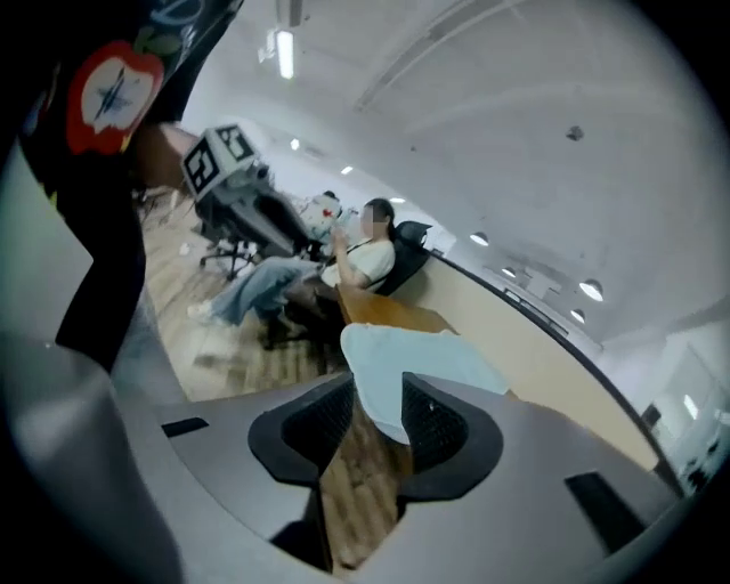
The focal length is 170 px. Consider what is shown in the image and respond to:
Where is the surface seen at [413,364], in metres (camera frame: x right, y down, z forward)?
(0.102, 0.178, 0.387)

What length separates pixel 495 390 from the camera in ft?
1.445

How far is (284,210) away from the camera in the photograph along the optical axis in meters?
0.226

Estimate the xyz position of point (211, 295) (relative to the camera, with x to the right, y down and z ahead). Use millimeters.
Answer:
(-1273, 48, 1089)

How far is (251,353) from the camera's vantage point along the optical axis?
89.3cm

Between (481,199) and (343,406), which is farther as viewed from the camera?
(481,199)

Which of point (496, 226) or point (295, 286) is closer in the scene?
point (295, 286)

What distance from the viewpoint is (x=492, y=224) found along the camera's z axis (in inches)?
164.66

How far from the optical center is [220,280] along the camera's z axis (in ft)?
4.179

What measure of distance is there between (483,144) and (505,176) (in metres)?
0.780

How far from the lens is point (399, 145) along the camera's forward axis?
3.097m

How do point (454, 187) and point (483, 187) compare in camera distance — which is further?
point (454, 187)

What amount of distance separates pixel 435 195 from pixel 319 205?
155.22 inches

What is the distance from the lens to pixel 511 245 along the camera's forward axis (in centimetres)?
433.1

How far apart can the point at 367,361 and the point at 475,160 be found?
4.116 m

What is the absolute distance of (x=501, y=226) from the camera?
3.938m

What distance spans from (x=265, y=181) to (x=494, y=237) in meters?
6.342

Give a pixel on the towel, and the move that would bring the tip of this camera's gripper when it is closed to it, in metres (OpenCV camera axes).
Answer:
(421, 359), offset (0.139, 0.129, 0.313)
